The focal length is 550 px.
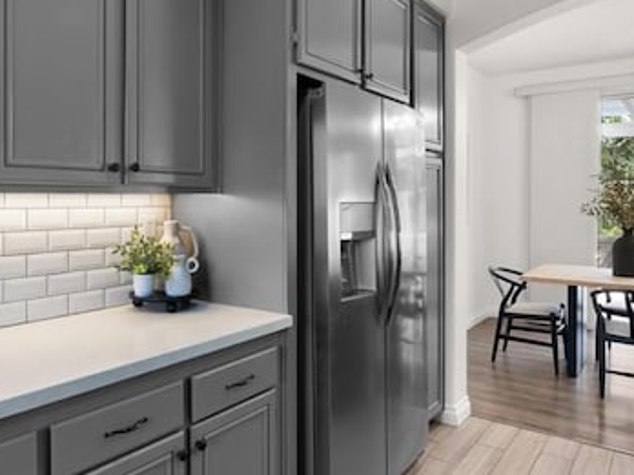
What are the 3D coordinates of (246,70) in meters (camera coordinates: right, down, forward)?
(-0.29, -0.68, 2.14)

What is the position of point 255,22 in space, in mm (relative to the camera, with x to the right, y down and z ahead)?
(-247, -854, 2106)

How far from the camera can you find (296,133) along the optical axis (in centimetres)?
211

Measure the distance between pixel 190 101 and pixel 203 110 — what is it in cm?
7

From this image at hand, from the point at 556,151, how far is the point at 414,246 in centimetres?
442

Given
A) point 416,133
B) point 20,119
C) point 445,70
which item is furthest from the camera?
point 445,70

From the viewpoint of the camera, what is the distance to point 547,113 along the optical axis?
21.1 ft

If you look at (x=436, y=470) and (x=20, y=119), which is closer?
(x=20, y=119)

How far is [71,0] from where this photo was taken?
1662 millimetres

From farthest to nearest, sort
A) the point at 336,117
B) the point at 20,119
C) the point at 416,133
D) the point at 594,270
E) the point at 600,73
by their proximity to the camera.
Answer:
the point at 600,73
the point at 594,270
the point at 416,133
the point at 336,117
the point at 20,119

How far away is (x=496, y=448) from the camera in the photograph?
3.28 metres

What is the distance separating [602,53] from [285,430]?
527cm

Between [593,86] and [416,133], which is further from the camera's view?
[593,86]

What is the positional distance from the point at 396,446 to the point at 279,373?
0.89m

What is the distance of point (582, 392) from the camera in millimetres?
4290

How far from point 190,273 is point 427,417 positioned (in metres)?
1.62

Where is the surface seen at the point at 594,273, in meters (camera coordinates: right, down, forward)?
(2.18, 0.28, 4.59)

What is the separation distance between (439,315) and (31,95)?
2703 mm

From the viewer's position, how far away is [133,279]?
2.14 m

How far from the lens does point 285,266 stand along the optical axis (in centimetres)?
208

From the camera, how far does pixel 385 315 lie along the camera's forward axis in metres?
2.50

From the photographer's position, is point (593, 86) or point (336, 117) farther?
point (593, 86)

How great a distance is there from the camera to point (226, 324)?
192 centimetres
